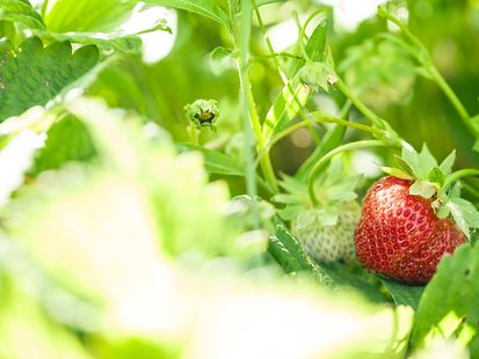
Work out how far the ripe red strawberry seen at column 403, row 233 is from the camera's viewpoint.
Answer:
about 39.0 cm
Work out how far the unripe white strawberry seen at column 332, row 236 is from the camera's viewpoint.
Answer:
about 41.1 cm
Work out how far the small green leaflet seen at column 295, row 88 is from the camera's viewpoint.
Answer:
about 39.7 cm
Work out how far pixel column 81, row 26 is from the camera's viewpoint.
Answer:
about 44.0 cm
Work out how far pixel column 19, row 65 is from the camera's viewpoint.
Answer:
about 39.7 cm
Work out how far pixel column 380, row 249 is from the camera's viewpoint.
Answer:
about 39.0 cm
